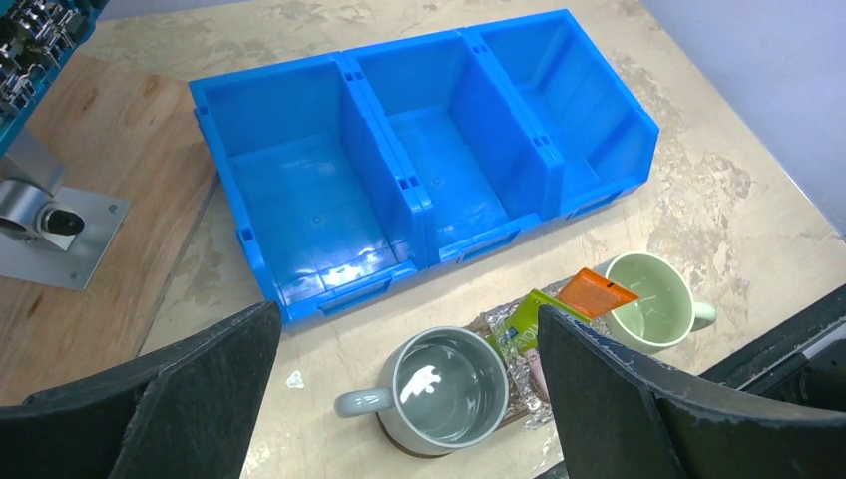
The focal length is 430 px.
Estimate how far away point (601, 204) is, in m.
0.530
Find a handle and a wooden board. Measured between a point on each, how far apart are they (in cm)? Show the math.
Handle: pixel (365, 401), depth ≈ 31.8 cm
Wooden board: pixel (113, 122), depth ≈ 47.8 cm
Difference in the image plane ≈ 39.8 cm
Depth difference = 47.8 − 31.8 = 16.0 cm
Total distance = √(difference in the image plane² + depth difference²) = √(39.8² + 16.0²) = 42.9 cm
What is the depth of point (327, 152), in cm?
52.0
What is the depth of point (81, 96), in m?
0.486
